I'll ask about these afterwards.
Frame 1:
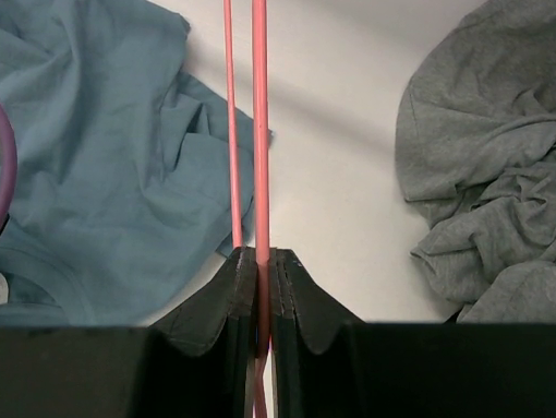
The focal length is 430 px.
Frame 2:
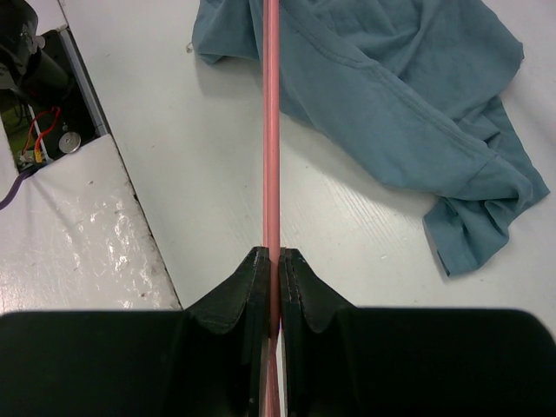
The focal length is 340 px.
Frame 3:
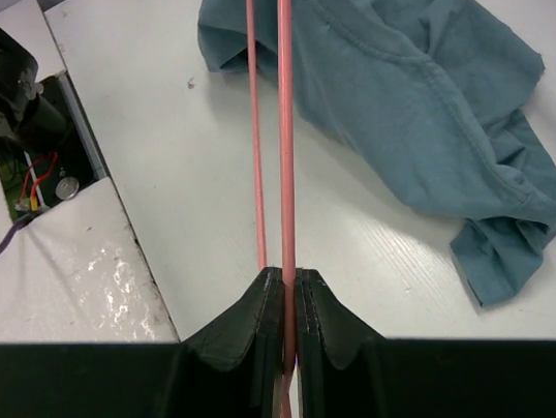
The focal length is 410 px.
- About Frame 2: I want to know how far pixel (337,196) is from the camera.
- 38.0 cm
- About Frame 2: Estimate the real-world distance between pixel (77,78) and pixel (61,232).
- 21.4 cm
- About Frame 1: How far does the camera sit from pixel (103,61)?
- 45.0 cm
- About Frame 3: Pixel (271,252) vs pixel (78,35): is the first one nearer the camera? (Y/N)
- Y
